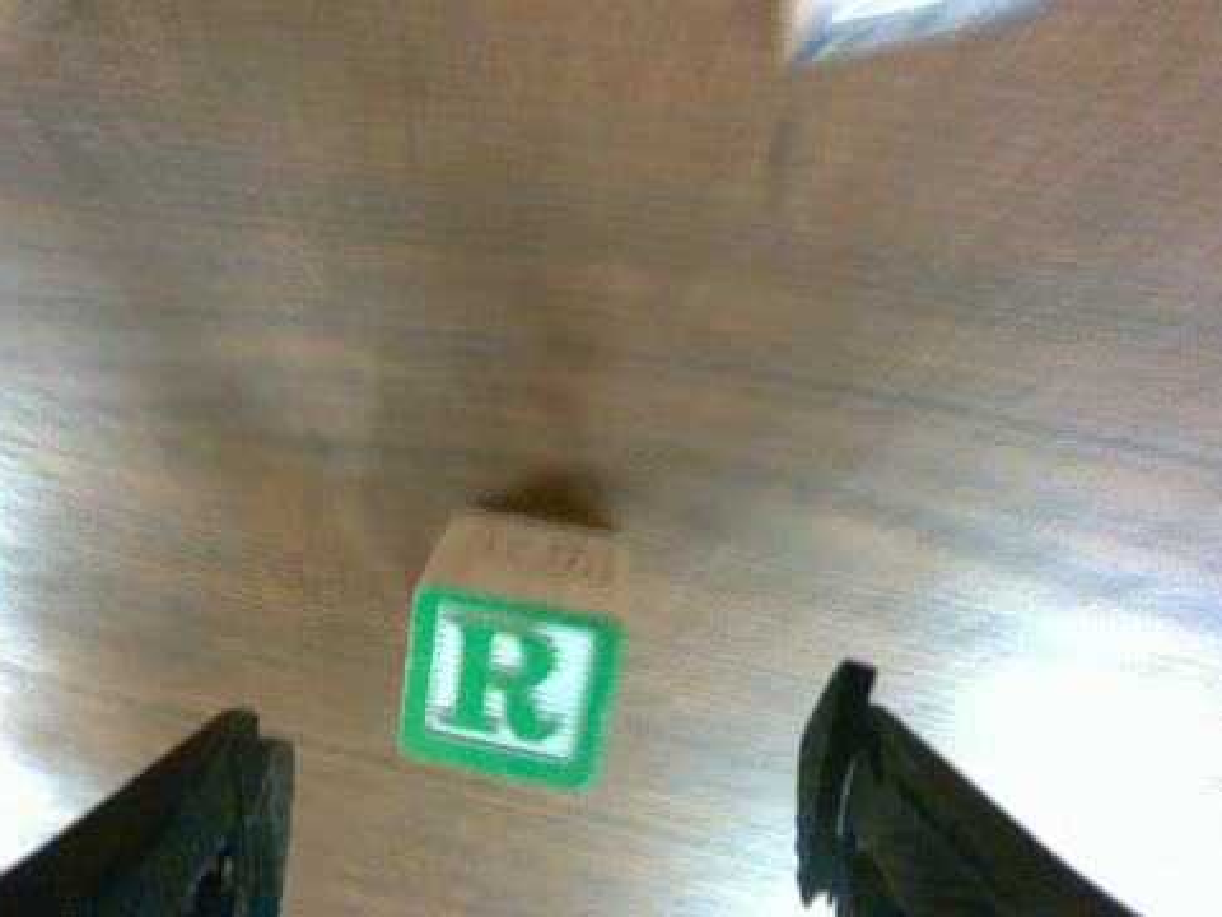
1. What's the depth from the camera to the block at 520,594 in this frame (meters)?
About 0.121 m.
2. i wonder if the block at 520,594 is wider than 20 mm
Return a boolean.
True
